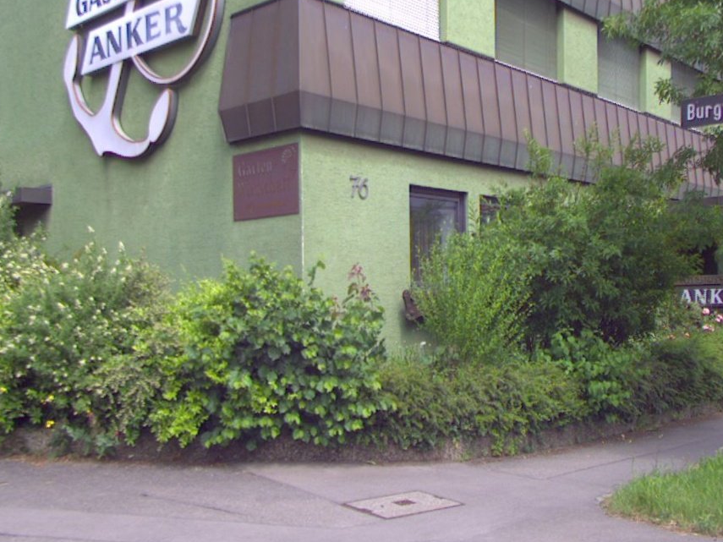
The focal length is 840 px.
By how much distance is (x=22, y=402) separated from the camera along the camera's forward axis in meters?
7.46

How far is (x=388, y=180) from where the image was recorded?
11.0 m

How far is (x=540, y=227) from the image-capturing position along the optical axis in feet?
32.8

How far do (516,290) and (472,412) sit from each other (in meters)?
2.25

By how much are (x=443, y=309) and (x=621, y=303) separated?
8.58ft

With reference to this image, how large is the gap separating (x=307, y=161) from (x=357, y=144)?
926 millimetres

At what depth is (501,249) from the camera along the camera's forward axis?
8.69 meters

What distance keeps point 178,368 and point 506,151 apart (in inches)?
290

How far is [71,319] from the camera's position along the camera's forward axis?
7.12 m

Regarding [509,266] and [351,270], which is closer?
[509,266]

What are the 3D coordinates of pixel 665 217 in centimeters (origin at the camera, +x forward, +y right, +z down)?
(993, 353, -58)

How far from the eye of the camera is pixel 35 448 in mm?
7611

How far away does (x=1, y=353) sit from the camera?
24.0ft

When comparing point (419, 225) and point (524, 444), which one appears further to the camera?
point (419, 225)

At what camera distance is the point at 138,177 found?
1213cm

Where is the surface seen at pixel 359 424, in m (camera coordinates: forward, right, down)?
(7.40, -0.01, 1.32)

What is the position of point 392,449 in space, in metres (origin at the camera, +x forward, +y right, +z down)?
(7.76, 0.30, 1.60)

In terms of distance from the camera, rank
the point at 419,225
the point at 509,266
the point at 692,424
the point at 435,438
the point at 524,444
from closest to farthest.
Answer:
the point at 435,438, the point at 524,444, the point at 509,266, the point at 692,424, the point at 419,225

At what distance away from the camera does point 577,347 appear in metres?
9.52

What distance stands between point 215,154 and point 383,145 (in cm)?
219

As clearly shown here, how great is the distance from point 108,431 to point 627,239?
6265 mm

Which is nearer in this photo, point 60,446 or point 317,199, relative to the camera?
point 60,446

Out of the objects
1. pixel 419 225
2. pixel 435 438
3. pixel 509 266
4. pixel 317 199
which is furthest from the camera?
pixel 419 225
